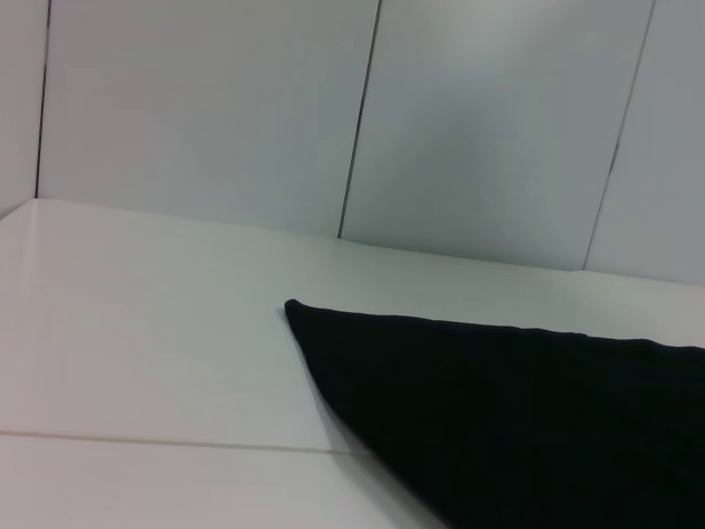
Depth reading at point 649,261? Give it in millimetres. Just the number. 1048
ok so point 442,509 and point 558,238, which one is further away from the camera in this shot point 558,238
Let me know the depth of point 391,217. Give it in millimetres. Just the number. 961
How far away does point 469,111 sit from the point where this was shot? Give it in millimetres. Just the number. 940
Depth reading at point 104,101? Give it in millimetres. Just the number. 850
